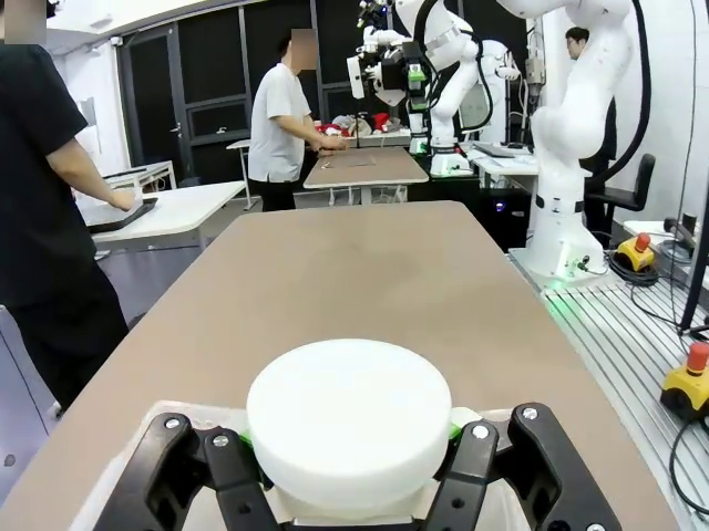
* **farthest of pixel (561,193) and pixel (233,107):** pixel (233,107)
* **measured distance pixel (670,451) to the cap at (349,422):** 22.8 inches
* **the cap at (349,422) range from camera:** 3.4 inches
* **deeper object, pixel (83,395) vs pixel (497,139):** pixel (497,139)
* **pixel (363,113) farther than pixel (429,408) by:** 171.3 inches
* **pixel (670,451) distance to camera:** 15.3 inches
